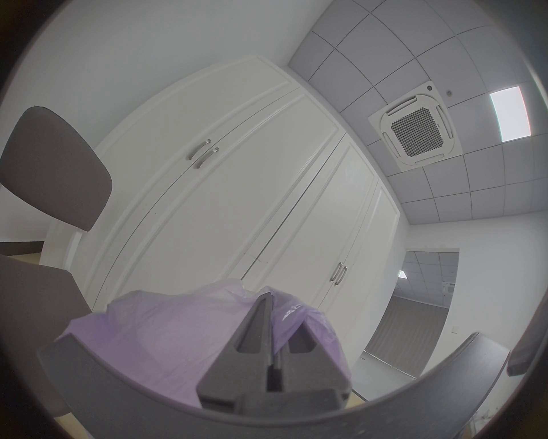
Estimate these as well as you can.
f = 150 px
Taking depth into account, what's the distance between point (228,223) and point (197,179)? 19 cm
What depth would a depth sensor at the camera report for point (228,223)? 51 cm
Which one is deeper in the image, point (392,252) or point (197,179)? Point (392,252)
